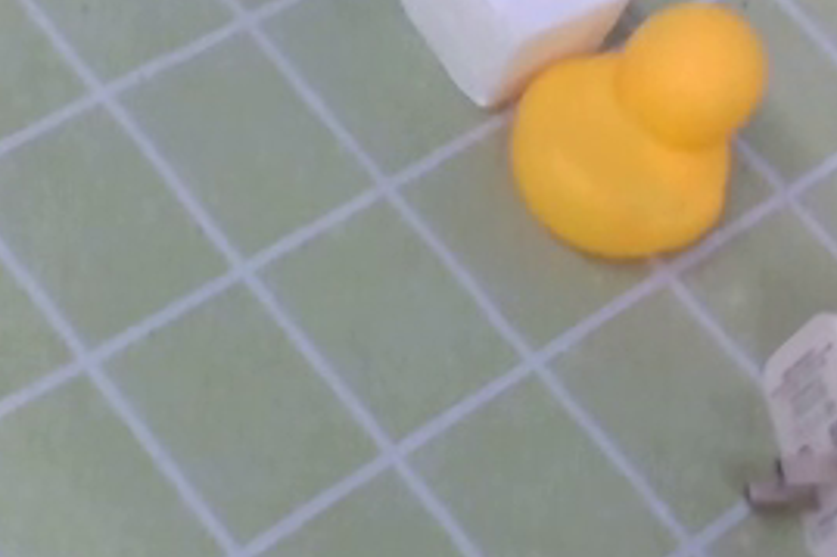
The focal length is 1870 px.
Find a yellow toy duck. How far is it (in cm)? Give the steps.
Position in the image: (623, 135)
Edges: (528, 201), (764, 83)
Span in pixels = √((764 - 528)² + (201 - 83)²) = 264 px
Actual span ≈ 5.3 cm
Depth = focal length × actual span / span in pixels = 1870 × 5.3 / 264 = 37.5 cm
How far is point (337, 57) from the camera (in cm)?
42.1
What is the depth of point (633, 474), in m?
0.39
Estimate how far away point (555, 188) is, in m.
0.40
